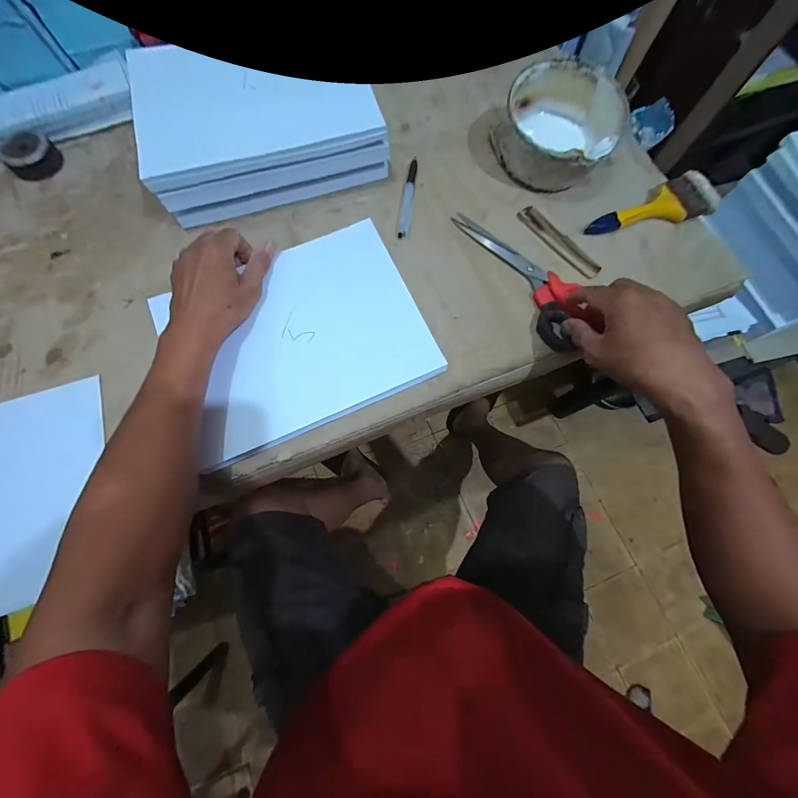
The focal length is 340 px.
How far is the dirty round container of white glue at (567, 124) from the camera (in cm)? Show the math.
Edges: (585, 64), (530, 190)
Actual size parallel to the image plane ≈ 17.9 cm
Size in the image = sqrt((585 - 530)^2 + (190 - 64)^2) = 137 px
Distance from the camera = focal length * actual size / size in the image = 340 * 17.9 / 137 = 44.4 cm
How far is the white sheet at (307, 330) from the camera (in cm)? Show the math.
Edges: (197, 456), (441, 350)
Actual size parallel to the image plane ≈ 30.0 cm
Size in the image = sqrt((441 - 197)^2 + (456 - 350)^2) = 266 px
Distance from the camera = focal length * actual size / size in the image = 340 * 30.0 / 266 = 38.3 cm
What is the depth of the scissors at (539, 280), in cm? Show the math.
Edges: (459, 212), (565, 353)
Actual size parallel to the image plane ≈ 21.3 cm
Size in the image = sqrt((565 - 459)^2 + (353 - 212)^2) = 176 px
Distance from the camera = focal length * actual size / size in the image = 340 * 21.3 / 176 = 41.1 cm
